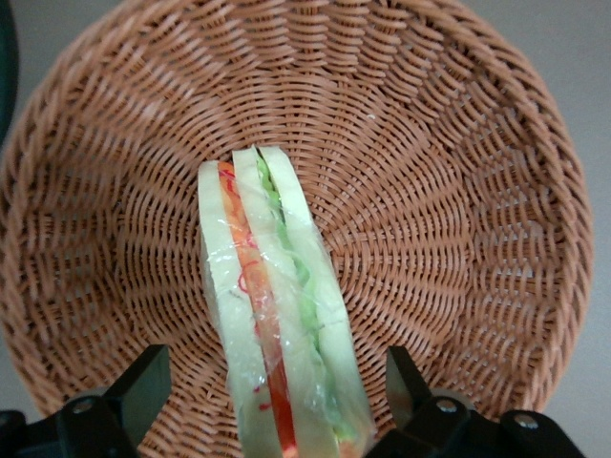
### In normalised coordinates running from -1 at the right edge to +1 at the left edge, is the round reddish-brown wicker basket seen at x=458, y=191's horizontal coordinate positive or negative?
negative

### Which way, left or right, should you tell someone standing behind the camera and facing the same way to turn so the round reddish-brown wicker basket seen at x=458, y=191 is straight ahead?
right

